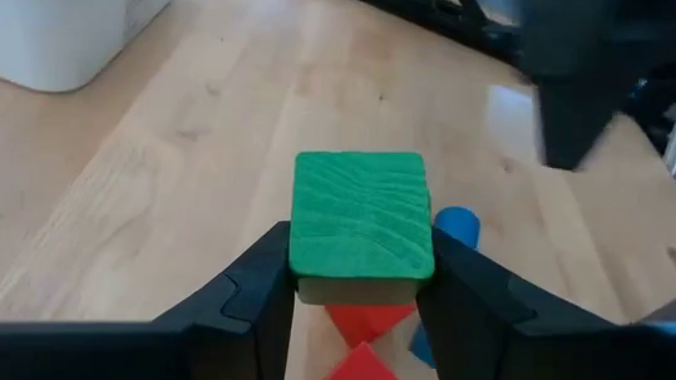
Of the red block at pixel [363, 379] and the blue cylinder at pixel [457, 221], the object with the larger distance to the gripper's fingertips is the blue cylinder.
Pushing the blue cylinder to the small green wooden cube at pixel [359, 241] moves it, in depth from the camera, closer
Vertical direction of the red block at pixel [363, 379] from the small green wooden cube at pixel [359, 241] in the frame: down
